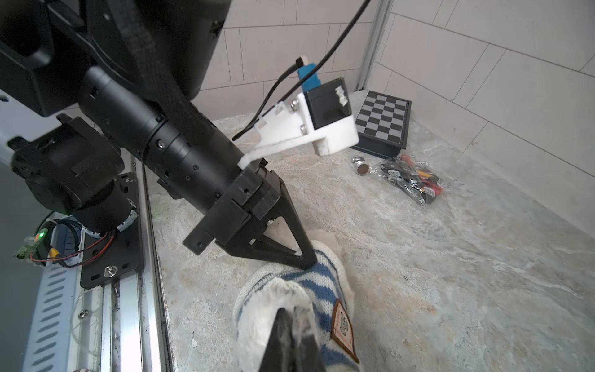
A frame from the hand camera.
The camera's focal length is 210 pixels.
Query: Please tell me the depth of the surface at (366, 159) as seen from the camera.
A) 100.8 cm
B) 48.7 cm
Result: B
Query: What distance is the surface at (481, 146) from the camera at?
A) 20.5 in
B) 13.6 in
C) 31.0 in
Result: A
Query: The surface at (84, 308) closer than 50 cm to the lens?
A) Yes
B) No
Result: A
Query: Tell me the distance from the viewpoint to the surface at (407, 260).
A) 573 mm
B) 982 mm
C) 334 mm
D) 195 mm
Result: C
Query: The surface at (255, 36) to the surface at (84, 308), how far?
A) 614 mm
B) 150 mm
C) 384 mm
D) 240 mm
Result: A
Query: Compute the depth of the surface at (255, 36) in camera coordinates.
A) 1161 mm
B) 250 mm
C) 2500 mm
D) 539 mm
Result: D
